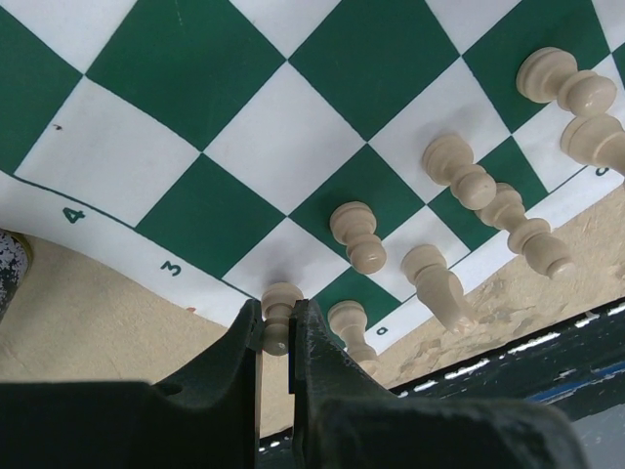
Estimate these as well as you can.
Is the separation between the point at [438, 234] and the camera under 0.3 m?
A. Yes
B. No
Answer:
A
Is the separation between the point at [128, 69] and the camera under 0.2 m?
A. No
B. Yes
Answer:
B
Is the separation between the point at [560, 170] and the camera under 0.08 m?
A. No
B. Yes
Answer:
A
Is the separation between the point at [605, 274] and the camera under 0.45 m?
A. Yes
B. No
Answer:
A
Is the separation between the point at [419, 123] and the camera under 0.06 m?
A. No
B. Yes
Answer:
A
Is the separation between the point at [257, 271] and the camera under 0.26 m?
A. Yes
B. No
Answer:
A
